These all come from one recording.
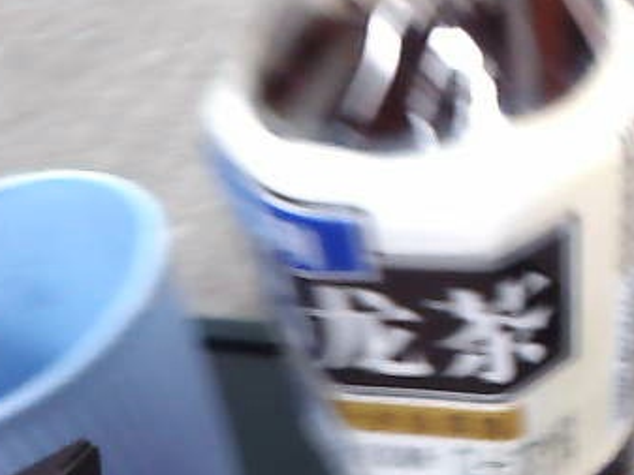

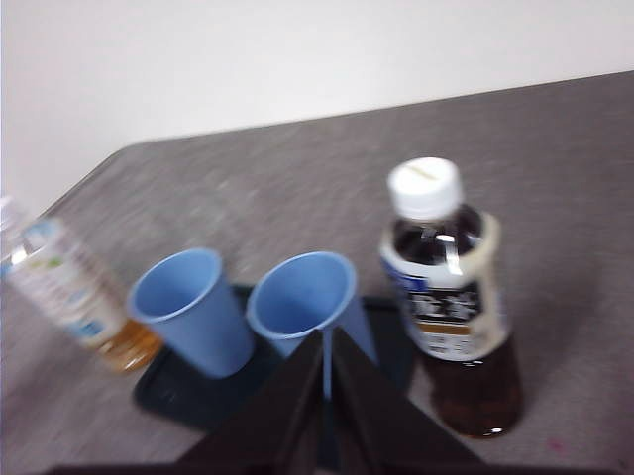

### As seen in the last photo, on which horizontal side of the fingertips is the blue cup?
Left

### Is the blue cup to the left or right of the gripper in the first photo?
Left

